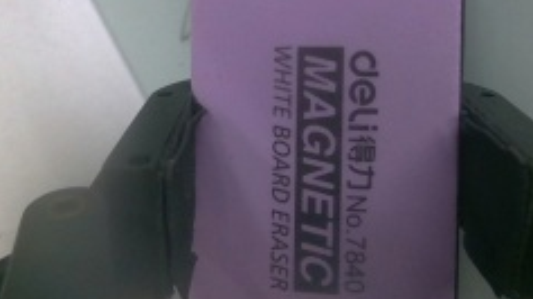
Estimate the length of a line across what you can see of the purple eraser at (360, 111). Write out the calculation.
True size ≈ 4.0 cm
Edges: (209, 110), (458, 112)
Size in pixels = √((458 - 209)² + (112 - 110)²) = 249 px
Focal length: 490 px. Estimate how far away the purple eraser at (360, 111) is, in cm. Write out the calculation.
Depth = focal length × true size / size in pixels = 490 × 4.0 / 249 = 7.9 cm
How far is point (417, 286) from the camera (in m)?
0.075
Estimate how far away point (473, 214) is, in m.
0.076
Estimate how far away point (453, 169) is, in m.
0.075
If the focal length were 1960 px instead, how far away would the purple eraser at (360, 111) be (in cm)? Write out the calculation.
Depth = focal length × true size / size in pixels = 1960 × 4.0 / 249 = 31.5 cm
